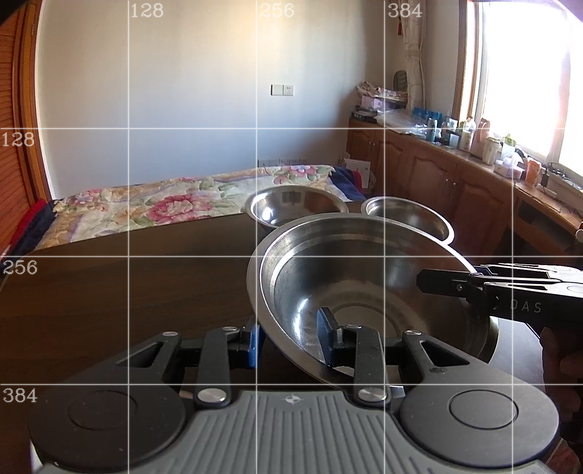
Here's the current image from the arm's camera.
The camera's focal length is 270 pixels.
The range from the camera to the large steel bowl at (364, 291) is 9.2 inches.
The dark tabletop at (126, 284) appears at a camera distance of 10.7 inches.
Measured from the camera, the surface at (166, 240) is 13.7 inches away.
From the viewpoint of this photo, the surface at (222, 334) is 3.7 inches away.
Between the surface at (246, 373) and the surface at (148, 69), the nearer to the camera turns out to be the surface at (246, 373).
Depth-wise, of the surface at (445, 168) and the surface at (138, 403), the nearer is the surface at (138, 403).
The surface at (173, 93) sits 61.7 inches from the camera.
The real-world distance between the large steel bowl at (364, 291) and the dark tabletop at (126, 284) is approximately 10.2 inches.
